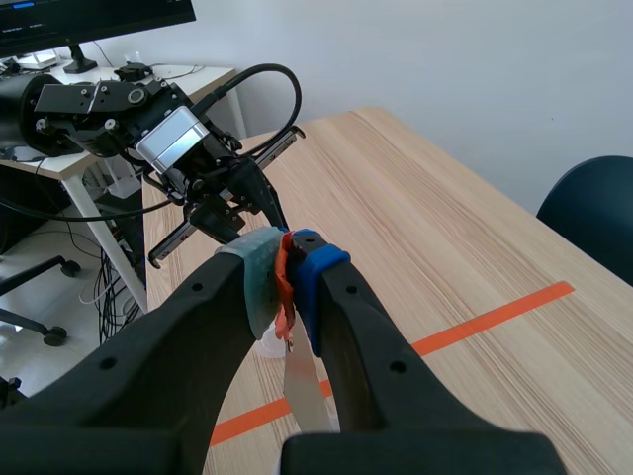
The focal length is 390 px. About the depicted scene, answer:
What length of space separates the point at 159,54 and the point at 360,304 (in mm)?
1646

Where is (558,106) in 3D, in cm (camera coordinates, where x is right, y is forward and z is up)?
(57.8, 93.9, 31.7)

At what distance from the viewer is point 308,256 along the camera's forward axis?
0.106m

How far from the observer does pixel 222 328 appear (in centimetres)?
9.1

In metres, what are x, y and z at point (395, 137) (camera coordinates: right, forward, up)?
(0.160, 0.857, 0.218)

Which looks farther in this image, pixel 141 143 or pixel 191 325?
pixel 141 143

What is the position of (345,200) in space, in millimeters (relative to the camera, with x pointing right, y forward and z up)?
(41, 701, 63)

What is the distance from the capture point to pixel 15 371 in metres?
1.367

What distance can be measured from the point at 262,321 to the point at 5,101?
1.036 ft

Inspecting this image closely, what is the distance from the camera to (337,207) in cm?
69.1

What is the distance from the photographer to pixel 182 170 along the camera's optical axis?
295mm

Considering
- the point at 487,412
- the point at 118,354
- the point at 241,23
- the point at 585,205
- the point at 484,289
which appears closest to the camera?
the point at 118,354

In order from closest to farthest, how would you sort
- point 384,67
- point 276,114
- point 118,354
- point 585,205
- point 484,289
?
point 118,354 → point 484,289 → point 585,205 → point 384,67 → point 276,114

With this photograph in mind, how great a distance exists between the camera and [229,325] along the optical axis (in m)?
0.096

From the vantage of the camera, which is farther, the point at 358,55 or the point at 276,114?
the point at 276,114

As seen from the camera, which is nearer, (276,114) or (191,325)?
(191,325)

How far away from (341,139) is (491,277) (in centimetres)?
47.8

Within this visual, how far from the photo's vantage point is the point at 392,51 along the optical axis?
1.051 metres

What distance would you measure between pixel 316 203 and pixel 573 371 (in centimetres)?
45.5

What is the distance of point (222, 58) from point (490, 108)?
902 millimetres

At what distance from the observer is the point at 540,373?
42.4 centimetres

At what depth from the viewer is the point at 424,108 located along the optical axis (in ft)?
3.636

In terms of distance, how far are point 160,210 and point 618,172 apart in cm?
77.0
